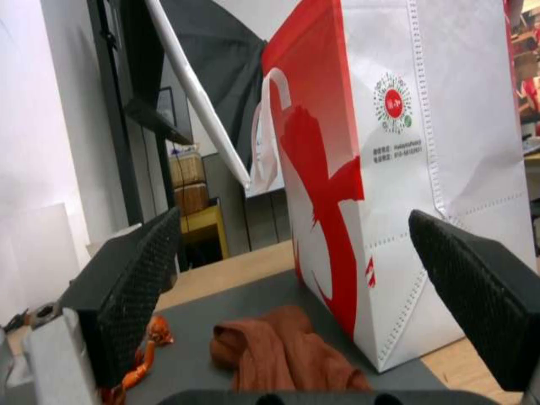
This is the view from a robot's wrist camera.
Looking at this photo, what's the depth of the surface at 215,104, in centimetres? 102.2 cm
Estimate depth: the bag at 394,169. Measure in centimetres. 25.7 cm
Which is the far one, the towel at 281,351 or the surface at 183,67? The surface at 183,67
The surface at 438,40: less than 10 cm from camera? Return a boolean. False
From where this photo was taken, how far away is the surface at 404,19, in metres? 0.260 m
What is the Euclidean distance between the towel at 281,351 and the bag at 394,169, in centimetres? 17.9 cm
